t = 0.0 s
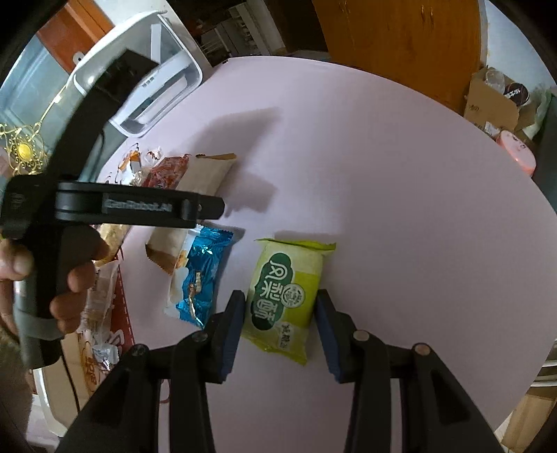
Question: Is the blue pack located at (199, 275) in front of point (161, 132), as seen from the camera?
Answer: yes

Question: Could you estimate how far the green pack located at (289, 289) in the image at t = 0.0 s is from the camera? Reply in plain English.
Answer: 11.0 centimeters from the camera.

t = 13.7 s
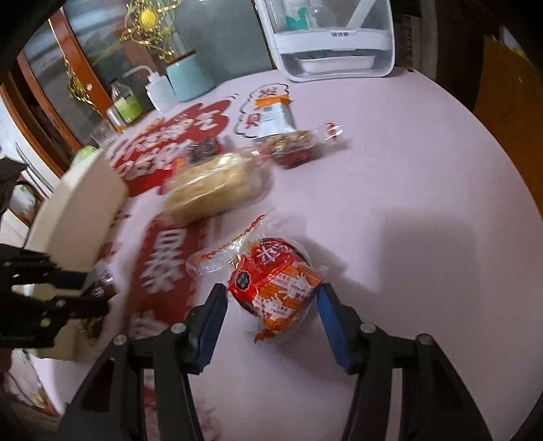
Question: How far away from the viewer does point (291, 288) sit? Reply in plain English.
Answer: 10.1 centimeters from the camera.

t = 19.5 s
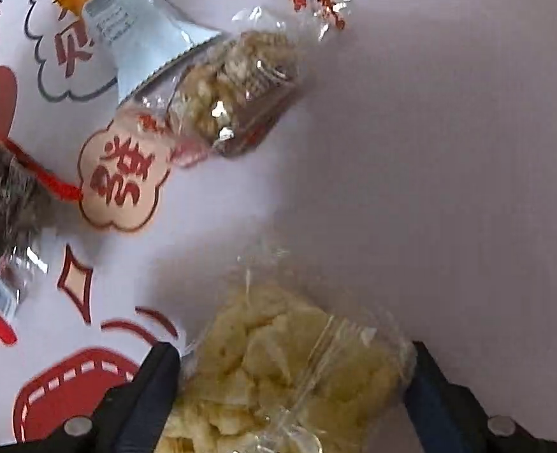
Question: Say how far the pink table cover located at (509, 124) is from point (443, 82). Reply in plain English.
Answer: About 3.2 centimeters apart.

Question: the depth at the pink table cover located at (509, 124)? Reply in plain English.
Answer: Estimated at 13.1 centimeters.

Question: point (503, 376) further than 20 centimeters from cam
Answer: no

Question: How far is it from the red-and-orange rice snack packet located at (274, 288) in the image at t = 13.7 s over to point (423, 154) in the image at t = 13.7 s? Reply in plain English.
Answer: Just about 22.0 centimeters.

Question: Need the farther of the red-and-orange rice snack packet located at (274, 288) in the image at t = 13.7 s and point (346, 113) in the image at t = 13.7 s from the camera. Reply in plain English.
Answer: That's point (346, 113) in the image at t = 13.7 s.

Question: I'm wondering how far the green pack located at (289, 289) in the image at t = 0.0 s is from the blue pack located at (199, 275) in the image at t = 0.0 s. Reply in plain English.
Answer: ~7.2 centimeters

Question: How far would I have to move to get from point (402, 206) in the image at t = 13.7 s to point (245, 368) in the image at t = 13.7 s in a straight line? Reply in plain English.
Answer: About 18.0 centimeters.

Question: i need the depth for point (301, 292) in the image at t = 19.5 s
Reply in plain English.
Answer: Approximately 11.0 centimeters.

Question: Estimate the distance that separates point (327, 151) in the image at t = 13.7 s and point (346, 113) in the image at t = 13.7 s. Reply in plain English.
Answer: Estimated: 9.6 centimeters.

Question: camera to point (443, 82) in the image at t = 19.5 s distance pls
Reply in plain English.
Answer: 14.1 centimeters.

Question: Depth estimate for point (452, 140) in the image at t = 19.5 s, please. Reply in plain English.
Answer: Close to 13.4 centimeters.

